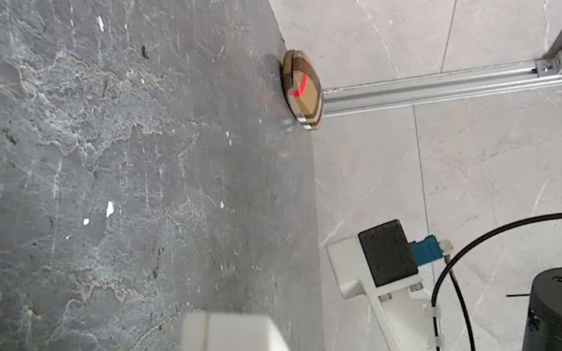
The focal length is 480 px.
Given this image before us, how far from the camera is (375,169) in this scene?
2.832 ft

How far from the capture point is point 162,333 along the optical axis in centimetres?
21.8

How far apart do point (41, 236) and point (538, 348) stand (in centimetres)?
21.1

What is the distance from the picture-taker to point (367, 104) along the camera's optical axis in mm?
872

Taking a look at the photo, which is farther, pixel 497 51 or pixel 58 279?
pixel 497 51

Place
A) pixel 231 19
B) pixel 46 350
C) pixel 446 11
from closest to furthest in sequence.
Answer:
pixel 46 350 < pixel 231 19 < pixel 446 11

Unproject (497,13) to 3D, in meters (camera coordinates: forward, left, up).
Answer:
(0.686, -0.296, 0.209)

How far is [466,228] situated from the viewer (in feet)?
2.661

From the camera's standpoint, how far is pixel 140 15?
0.738 feet

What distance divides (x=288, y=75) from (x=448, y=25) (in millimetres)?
280

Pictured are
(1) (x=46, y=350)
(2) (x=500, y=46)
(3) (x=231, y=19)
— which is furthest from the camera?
(2) (x=500, y=46)

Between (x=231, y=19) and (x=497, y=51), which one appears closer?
(x=231, y=19)

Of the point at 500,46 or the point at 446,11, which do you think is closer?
the point at 446,11

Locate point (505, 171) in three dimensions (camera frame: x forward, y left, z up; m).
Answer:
(0.820, -0.367, 0.006)

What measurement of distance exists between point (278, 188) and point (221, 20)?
19.5cm

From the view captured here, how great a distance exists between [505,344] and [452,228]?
0.181 m

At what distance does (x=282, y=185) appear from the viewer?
20.95 inches

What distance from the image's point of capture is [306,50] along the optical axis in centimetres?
73.8

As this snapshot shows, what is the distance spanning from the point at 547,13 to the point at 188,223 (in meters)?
0.648

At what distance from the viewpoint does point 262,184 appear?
0.436m

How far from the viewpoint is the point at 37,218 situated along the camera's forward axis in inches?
5.64

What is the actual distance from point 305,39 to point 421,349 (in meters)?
0.519

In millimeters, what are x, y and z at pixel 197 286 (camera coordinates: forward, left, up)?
(264, 47, -58)
